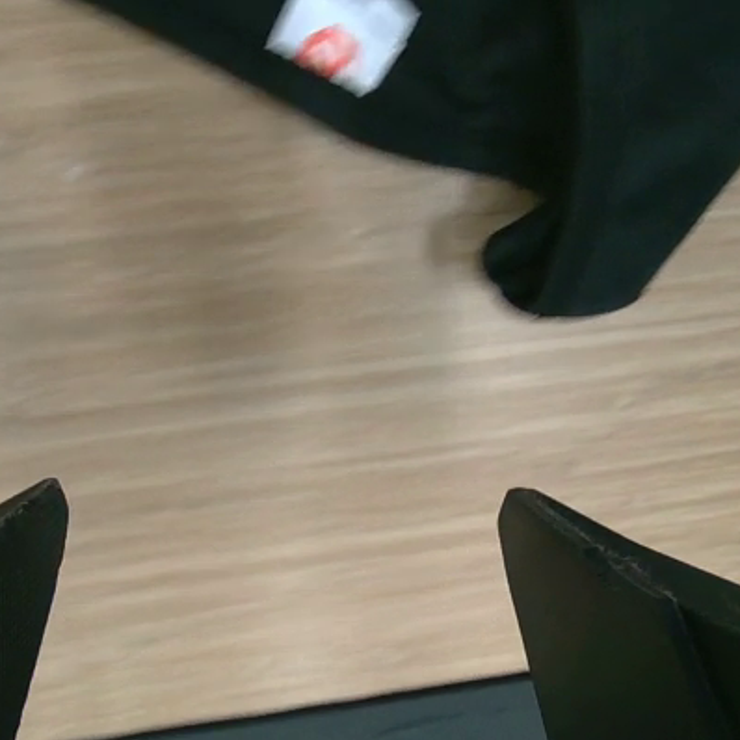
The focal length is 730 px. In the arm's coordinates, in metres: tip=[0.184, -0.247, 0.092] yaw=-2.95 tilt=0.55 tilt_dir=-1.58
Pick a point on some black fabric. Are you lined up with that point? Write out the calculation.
Black fabric: at (614, 88)
Going straight down, the gripper lands at: (259, 390)
Offset right in the image ≈ 0.087 m
Offset up in the image ≈ 0.085 m
Image right, in the arm's axes = (cos(yaw), sin(yaw)) = (cos(-2.95), sin(-2.95)) = (-0.982, -0.190)
Image up, in the arm's axes = (-sin(yaw), cos(yaw)) = (0.190, -0.982)
Move = offset right × image right + offset up × image up = 0.087 × (-0.982, -0.190) + 0.085 × (0.190, -0.982) = (-0.069, -0.100) m
Target = tip + move = (0.184, -0.247) + (-0.069, -0.100) = (0.115, -0.347) m
Length of the move = √((-0.069)² + (-0.100)²) = 0.121 m
Lined up (within 0.02 m)? 0.121 ≥ 0.02, so no
